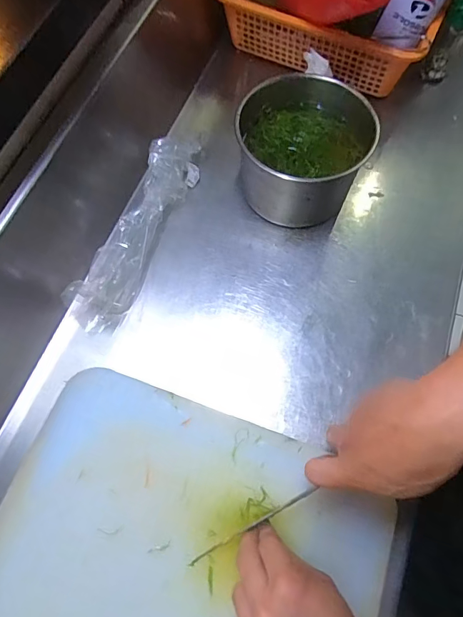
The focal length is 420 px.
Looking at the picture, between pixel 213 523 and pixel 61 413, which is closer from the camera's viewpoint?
pixel 213 523

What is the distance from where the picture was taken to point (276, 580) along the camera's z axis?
0.946ft

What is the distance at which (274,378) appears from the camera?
46.3 centimetres

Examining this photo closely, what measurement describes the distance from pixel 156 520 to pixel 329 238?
373 mm

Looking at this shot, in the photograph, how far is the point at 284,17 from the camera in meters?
0.545

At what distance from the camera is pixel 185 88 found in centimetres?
67.2

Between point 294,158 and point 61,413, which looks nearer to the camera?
point 61,413

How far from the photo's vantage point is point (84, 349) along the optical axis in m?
0.473

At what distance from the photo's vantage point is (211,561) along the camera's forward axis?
0.368 m

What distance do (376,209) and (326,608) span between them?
17.60 inches

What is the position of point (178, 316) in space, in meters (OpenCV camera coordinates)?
(-0.061, 0.010, 0.491)

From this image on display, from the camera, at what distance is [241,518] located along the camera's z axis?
379mm

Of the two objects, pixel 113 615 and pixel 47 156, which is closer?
pixel 113 615

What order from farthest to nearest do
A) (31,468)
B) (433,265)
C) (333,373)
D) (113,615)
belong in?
(433,265), (333,373), (31,468), (113,615)

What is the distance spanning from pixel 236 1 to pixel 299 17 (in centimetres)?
8.6

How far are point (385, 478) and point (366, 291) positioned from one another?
0.249 m

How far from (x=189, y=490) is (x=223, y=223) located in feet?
1.046

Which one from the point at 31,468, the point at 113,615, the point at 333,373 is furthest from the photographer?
the point at 333,373

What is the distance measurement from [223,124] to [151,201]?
20.1 centimetres

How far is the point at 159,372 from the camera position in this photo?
0.448 meters

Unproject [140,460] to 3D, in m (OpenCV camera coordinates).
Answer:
(-0.087, 0.145, 0.404)

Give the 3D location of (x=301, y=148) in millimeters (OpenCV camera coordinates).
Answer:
(83, -190, 503)

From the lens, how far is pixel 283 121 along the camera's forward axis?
0.515 meters
